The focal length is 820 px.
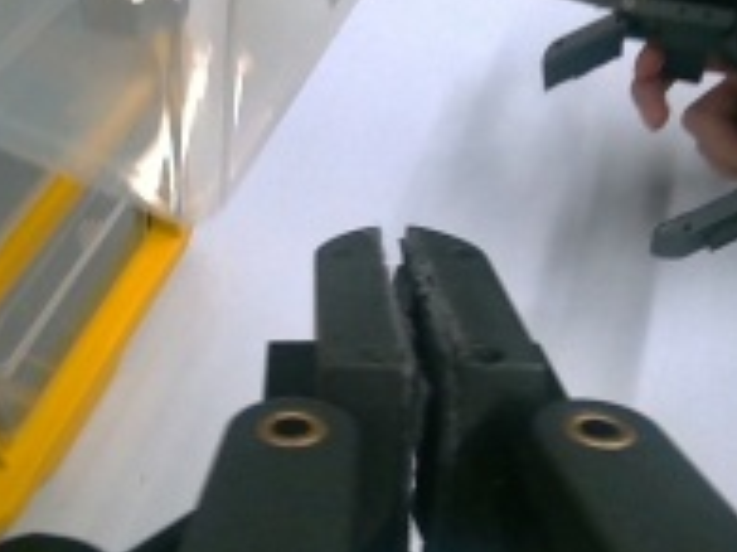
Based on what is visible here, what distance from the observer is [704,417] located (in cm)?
38.8

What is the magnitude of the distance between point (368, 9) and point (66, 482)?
0.334 meters

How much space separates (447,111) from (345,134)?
0.209 feet

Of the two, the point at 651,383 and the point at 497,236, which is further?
the point at 497,236

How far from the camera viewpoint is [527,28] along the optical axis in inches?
20.48

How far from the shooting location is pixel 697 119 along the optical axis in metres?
0.409

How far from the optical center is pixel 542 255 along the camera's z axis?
0.425 metres

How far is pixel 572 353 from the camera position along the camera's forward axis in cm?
39.6

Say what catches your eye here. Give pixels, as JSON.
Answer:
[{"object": "pulled-out clear drawer", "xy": [69, 1]}]

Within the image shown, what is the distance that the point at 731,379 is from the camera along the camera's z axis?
0.402 m

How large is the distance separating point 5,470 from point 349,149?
237mm

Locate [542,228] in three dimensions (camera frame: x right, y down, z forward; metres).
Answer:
(0.090, -0.025, 0.435)

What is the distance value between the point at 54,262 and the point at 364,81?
0.258 m

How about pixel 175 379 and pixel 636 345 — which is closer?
pixel 175 379

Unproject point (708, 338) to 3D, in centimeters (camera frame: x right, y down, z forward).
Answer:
(16.6, 3.0, 41.2)

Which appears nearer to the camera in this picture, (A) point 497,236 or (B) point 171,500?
(B) point 171,500

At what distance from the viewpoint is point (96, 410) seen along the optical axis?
34.2cm

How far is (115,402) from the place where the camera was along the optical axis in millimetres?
346
